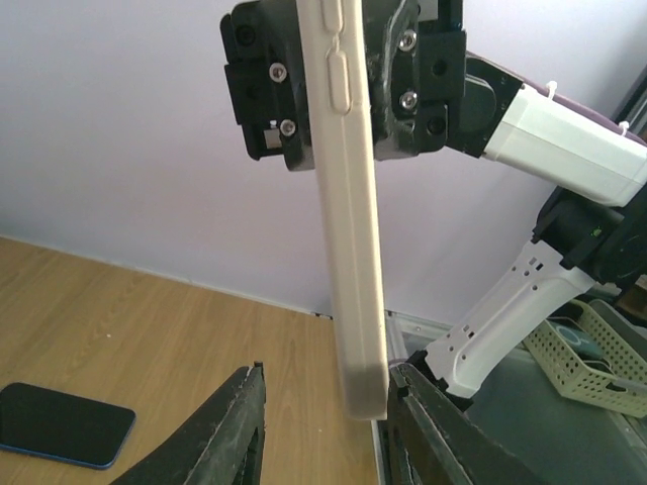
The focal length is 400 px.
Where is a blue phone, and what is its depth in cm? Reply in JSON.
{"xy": [45, 423], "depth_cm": 42.2}
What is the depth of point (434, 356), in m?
0.480
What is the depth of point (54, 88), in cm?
60.1
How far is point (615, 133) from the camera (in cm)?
32.2
